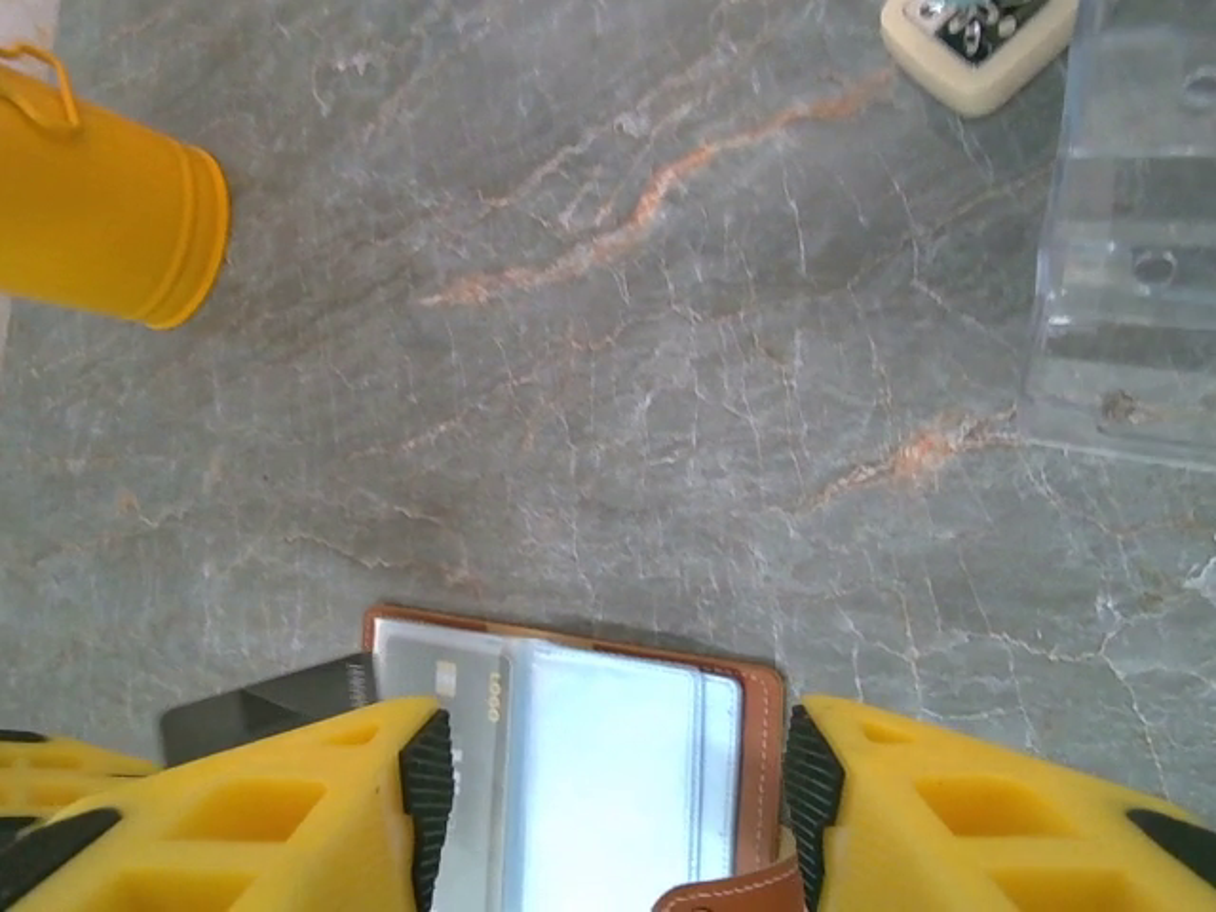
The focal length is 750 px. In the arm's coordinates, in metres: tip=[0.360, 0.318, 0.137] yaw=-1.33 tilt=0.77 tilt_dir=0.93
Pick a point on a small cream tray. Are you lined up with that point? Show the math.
Small cream tray: at (971, 38)
Where the gripper would land if it went straight down: (857, 628)
Offset right in the picture ~ 0.036 m
Offset up in the picture ~ 0.143 m
Picture right, in the arm's axes = (cos(yaw), sin(yaw)) = (cos(-1.33), sin(-1.33)) = (0.238, -0.971)
Picture up, in the arm's axes = (-sin(yaw), cos(yaw)) = (0.971, 0.238)
Move = offset right * picture right + offset up * picture up = 0.036 * (0.238, -0.971) + 0.143 * (0.971, 0.238) = (0.147, -0.001) m
Goal = tip + move = (0.360, 0.318) + (0.147, -0.001) = (0.507, 0.317) m
Length of the move = sqrt(0.147**2 + (-0.001)**2) = 0.147 m
Lined up (within 0.02 m)? 0.147 >= 0.02, so no
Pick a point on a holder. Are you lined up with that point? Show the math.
Holder: at (570, 759)
Where the gripper would land if it went straight down: (857, 628)
Offset right in the picture ~ -0.083 m
Offset up in the picture ~ -0.043 m
Picture right, in the arm's axes = (cos(yaw), sin(yaw)) = (cos(-1.33), sin(-1.33)) = (0.238, -0.971)
Picture up, in the arm's axes = (-sin(yaw), cos(yaw)) = (0.971, 0.238)
Move = offset right * picture right + offset up * picture up = -0.083 * (0.238, -0.971) + (-0.043) * (0.971, 0.238) = (-0.062, 0.070) m
Goal = tip + move = (0.360, 0.318) + (-0.062, 0.070) = (0.298, 0.388) m
Length of the move = sqrt((-0.062)**2 + 0.070**2) = 0.094 m
Lined up (within 0.02 m)? 0.094 >= 0.02, so no
